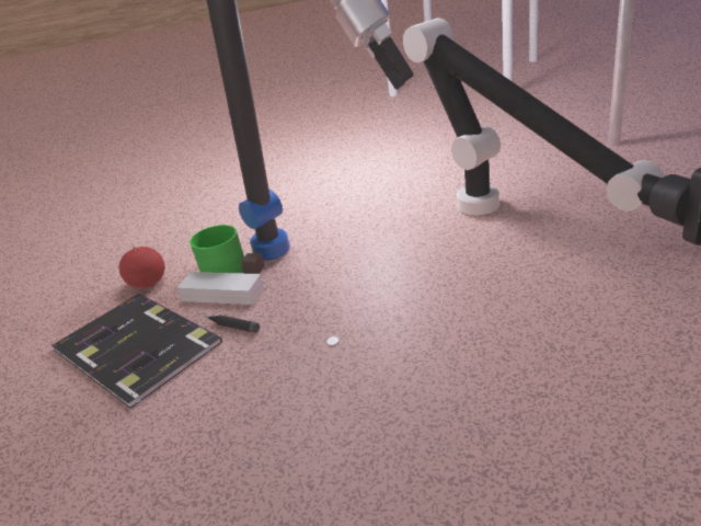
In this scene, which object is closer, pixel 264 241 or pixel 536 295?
pixel 536 295

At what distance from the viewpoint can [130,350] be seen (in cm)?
95.0

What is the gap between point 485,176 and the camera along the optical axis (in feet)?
3.72

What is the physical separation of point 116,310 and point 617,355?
82.4 cm

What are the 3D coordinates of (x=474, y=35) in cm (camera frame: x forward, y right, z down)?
(246.6, 53.2, -97.1)

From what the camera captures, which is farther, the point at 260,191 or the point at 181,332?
the point at 260,191

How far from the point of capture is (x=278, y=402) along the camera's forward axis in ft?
2.66

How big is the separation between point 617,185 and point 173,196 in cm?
102.5

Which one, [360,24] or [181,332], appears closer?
[360,24]

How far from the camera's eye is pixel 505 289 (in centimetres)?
94.3

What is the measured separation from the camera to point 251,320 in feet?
3.23

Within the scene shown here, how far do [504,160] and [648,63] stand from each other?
0.85m

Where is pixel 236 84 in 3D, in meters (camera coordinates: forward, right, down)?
(0.952, -0.183, -0.286)

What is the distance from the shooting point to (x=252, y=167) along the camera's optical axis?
104.1 cm

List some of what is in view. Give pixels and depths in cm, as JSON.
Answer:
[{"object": "book", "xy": [136, 347], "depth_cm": 95.2}, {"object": "block", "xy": [252, 263], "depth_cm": 109.1}, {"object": "mug", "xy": [220, 254], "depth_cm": 106.3}]

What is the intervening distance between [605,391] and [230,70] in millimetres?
727

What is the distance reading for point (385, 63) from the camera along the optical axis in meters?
0.74

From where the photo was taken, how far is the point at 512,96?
1.02 m
